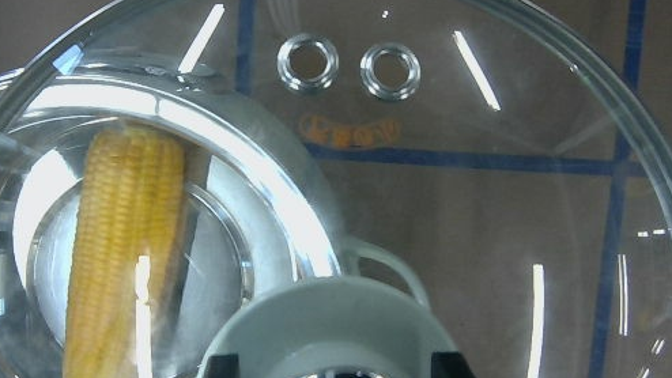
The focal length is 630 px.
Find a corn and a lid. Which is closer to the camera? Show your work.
Corn: at (131, 203), depth ≈ 25.0 cm
Lid: at (425, 178), depth ≈ 39.8 cm
Comparison: 25.0 < 39.8
Answer: corn
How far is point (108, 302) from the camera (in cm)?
24.8
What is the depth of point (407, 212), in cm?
40.4
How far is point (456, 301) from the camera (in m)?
0.407
